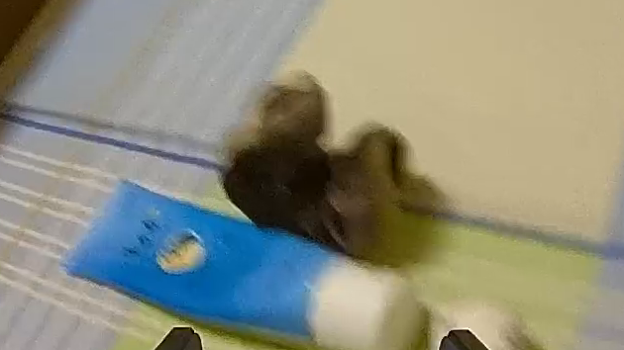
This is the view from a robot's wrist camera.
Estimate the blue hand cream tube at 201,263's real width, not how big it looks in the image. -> about 3.6 cm
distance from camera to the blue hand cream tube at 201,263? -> about 25.4 cm
